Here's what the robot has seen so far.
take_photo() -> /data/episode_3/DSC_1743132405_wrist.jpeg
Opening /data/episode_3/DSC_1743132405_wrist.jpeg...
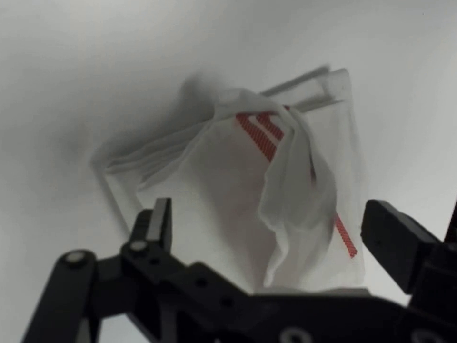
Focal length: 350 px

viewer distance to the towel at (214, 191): 21.4 centimetres
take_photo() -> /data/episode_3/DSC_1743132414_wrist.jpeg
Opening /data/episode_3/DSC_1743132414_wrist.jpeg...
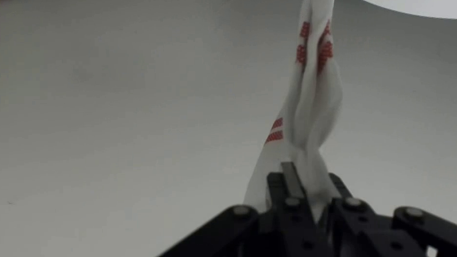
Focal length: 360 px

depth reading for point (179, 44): 103.1 centimetres
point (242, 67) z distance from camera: 100.0 centimetres
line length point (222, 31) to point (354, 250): 100.8 centimetres
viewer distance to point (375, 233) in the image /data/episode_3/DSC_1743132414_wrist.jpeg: 10.3 centimetres
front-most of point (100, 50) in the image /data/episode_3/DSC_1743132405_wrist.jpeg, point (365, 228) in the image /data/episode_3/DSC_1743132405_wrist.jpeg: Point (365, 228) in the image /data/episode_3/DSC_1743132405_wrist.jpeg
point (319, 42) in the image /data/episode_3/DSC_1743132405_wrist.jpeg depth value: 23.7 centimetres
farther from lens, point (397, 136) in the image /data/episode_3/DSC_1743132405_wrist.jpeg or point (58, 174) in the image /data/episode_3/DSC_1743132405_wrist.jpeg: Point (397, 136) in the image /data/episode_3/DSC_1743132405_wrist.jpeg
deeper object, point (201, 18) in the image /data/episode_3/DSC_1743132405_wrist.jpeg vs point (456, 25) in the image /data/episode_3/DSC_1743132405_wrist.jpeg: Point (456, 25) in the image /data/episode_3/DSC_1743132405_wrist.jpeg
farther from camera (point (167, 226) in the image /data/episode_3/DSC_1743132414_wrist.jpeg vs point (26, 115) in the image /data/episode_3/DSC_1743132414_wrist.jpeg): Point (26, 115) in the image /data/episode_3/DSC_1743132414_wrist.jpeg
